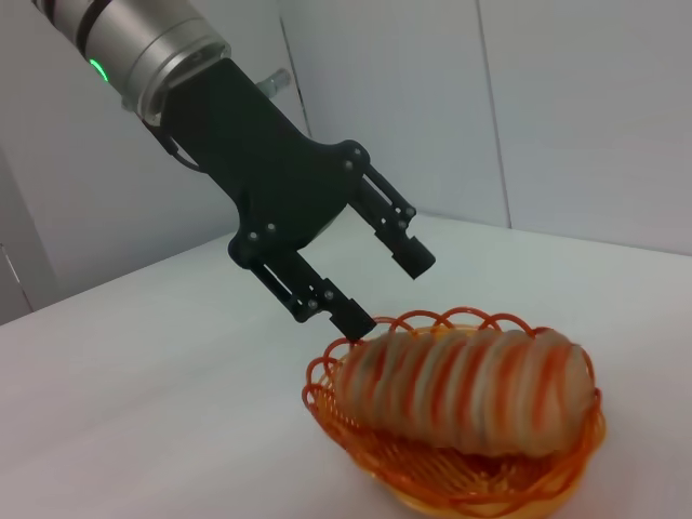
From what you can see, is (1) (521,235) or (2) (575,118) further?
(1) (521,235)

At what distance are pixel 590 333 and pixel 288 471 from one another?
0.228 m

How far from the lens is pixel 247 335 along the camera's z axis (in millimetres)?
604

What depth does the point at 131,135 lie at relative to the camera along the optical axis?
897 mm

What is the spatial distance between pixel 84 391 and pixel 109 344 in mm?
99

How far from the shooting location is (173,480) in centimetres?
41.8

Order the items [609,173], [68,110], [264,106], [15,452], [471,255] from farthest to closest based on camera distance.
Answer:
[68,110], [471,255], [609,173], [15,452], [264,106]

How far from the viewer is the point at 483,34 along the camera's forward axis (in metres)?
0.632

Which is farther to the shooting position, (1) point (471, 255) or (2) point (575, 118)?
(1) point (471, 255)

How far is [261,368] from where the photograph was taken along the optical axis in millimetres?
535

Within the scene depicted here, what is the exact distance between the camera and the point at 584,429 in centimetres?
31.7

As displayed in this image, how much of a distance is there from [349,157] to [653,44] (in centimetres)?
30.9

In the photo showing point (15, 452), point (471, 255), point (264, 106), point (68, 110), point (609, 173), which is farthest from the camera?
point (68, 110)

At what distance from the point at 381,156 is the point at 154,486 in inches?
21.78

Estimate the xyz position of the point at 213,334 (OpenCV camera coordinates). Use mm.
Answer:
(-133, 71, 626)

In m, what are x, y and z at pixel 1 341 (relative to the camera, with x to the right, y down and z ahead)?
(-0.406, 0.093, 0.764)

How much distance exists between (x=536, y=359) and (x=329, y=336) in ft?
0.870

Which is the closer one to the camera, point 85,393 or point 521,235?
point 85,393

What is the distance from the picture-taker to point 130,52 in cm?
30.3

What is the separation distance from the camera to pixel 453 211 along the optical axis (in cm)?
77.7

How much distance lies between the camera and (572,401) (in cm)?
30.8

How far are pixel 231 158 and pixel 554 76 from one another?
1.234 ft

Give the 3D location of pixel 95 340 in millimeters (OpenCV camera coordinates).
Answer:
(-269, 83, 690)
